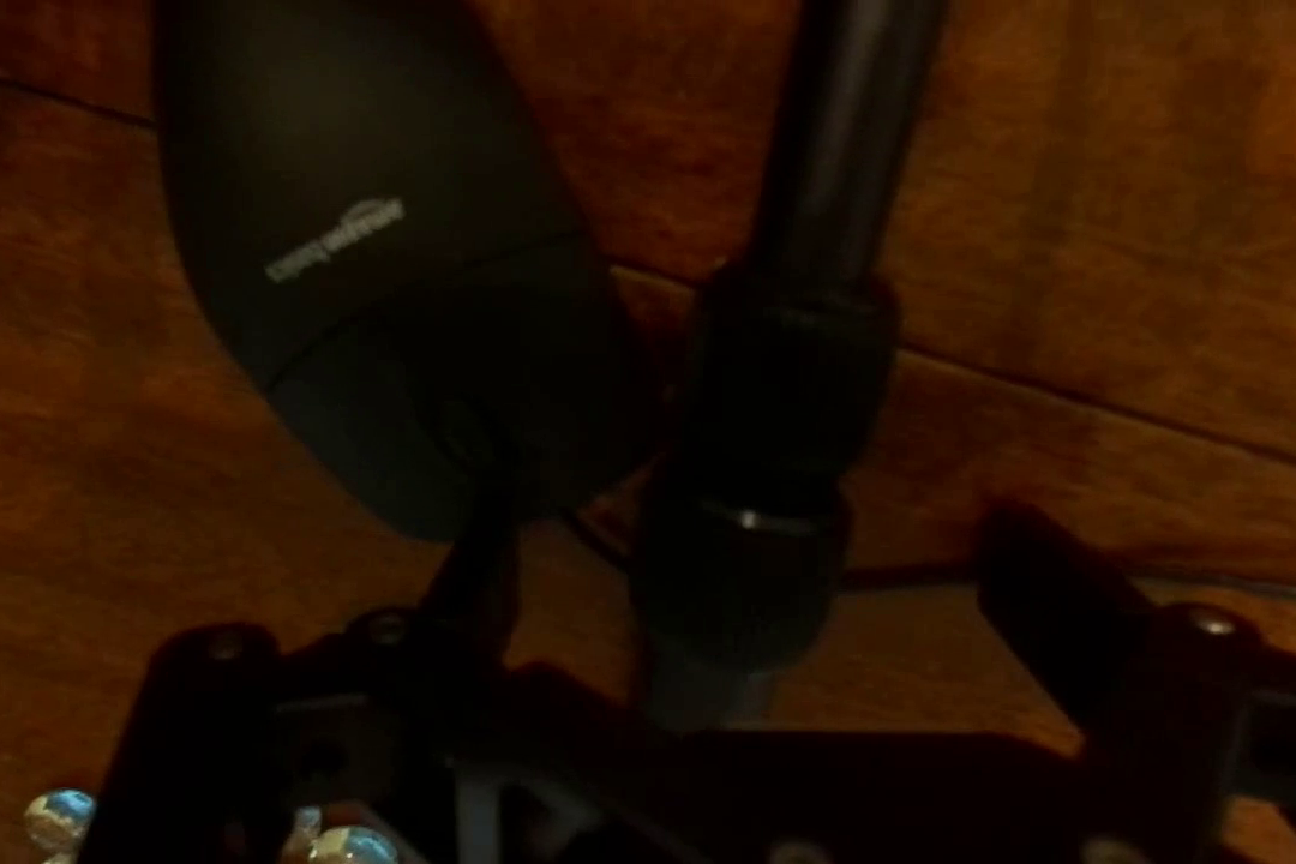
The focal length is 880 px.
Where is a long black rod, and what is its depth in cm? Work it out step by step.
Pixel: (864, 43)
Opposite edges: (776, 127), (902, 155)
Apparent size = √((902 − 776)² + (155 − 127)²) = 129 px
Real size ≈ 1.8 cm
Distance = focal length × real size / apparent size = 880 × 1.8 / 129 = 12.3 cm
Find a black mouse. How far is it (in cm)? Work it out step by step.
Pixel: (395, 268)
Opposite edges: (216, 328), (552, 160)
Apparent size = √((552 − 216)² + (328 − 160)²) = 376 px
Real size ≈ 5.4 cm
Distance = focal length × real size / apparent size = 880 × 5.4 / 376 = 12.6 cm
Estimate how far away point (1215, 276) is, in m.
0.139
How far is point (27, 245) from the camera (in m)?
0.156
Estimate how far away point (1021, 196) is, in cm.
13.7
